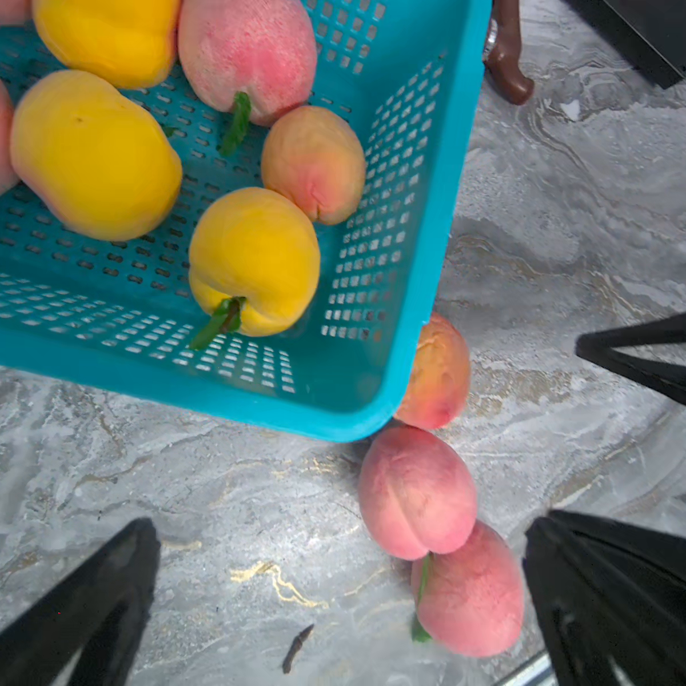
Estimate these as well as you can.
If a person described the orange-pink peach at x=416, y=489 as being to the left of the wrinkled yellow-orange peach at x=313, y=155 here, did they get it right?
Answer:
no
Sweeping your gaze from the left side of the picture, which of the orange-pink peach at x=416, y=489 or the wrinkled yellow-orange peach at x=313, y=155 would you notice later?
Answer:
the orange-pink peach
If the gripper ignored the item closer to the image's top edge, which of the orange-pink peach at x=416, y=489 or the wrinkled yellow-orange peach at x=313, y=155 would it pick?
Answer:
the orange-pink peach
